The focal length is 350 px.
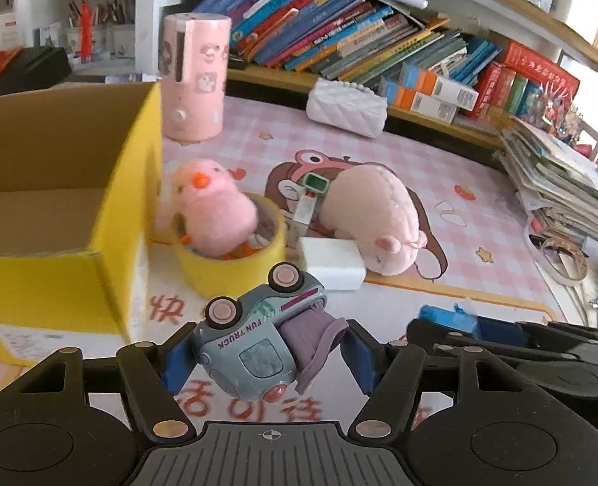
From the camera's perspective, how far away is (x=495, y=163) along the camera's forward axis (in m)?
0.582

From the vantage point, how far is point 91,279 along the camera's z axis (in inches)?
5.05

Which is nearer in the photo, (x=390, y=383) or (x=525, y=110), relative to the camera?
(x=390, y=383)

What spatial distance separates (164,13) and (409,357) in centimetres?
67.1

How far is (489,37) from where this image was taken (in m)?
0.587

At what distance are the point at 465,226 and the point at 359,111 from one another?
0.228 metres

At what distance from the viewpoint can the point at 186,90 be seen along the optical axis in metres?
0.366

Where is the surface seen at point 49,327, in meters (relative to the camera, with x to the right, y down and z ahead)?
(-0.133, 0.046, 0.146)

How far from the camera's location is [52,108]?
0.250 metres

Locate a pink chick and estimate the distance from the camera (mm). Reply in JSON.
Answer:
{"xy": [212, 208], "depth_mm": 228}

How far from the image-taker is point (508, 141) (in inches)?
20.75

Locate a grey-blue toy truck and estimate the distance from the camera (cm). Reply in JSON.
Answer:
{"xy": [258, 342], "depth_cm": 11.7}

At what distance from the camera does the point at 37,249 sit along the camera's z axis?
0.804ft

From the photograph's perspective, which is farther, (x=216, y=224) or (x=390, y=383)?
(x=216, y=224)

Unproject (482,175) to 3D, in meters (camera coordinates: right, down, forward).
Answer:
(0.323, -0.117, 0.537)

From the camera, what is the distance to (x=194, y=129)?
40.5 cm

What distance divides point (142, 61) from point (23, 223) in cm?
40.5

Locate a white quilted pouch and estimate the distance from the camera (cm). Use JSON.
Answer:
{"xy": [346, 113], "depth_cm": 49.1}

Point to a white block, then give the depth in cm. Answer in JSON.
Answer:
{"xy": [332, 256], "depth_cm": 27.7}

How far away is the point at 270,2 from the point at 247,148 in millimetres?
322

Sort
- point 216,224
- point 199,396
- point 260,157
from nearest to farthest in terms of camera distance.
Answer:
1. point 199,396
2. point 216,224
3. point 260,157

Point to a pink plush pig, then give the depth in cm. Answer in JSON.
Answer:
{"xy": [374, 212], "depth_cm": 28.1}

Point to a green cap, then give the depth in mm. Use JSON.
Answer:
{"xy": [316, 183], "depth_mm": 323}
